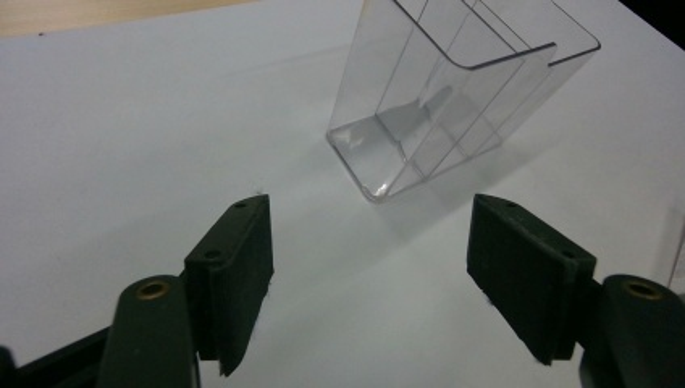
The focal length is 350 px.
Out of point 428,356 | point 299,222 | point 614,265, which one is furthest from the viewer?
point 614,265

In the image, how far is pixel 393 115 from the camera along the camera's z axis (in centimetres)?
16.5

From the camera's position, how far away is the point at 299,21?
0.916ft

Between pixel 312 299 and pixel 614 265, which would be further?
pixel 614 265

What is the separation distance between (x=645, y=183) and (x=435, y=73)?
25.1 cm

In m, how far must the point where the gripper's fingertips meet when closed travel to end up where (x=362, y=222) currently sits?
0.087

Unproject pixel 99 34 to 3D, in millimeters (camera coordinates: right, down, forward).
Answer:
(-158, -104, 226)

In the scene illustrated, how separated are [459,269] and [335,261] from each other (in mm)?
73

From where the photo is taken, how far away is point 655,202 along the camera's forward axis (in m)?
0.269

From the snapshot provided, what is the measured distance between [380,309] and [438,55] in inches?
4.76

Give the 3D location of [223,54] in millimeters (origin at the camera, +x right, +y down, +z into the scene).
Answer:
(-82, -97, 242)

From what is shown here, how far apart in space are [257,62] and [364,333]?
0.626 feet

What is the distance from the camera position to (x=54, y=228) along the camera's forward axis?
6.30 inches

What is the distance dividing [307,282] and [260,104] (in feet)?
0.394

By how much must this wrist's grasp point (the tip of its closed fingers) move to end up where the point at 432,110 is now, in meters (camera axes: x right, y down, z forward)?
(0.028, -0.043, 0.034)

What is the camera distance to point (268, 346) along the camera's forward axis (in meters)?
0.156

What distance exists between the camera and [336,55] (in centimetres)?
26.8

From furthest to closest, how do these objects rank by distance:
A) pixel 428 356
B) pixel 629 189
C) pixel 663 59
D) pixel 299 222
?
pixel 663 59, pixel 629 189, pixel 299 222, pixel 428 356

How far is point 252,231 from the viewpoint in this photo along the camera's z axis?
0.271 feet

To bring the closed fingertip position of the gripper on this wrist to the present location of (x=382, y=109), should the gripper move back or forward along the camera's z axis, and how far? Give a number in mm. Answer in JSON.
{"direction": "forward", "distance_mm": 56}

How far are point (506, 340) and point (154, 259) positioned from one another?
0.182 metres

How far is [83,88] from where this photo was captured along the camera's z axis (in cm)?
20.3

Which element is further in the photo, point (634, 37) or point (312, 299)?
point (634, 37)

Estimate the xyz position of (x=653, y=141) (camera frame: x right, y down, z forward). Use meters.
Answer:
(0.279, -0.047, 0.312)

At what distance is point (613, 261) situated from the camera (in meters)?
0.230

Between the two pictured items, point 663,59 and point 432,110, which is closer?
point 432,110

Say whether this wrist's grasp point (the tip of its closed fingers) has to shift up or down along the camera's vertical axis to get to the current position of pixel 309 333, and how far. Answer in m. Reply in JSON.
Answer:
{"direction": "down", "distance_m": 0.058}
